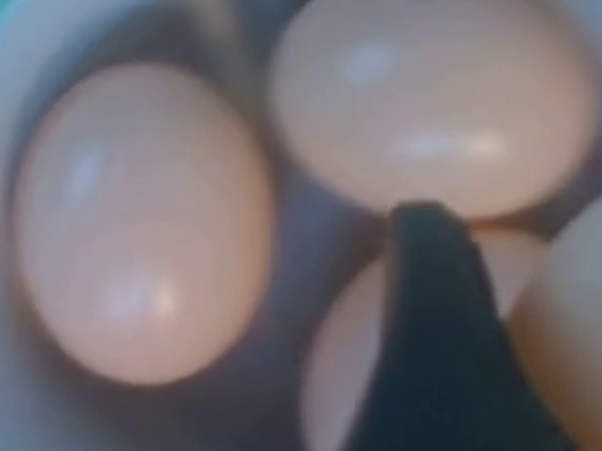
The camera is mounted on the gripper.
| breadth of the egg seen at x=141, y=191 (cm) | 4.3 |
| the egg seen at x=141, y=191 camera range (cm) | 20.0 |
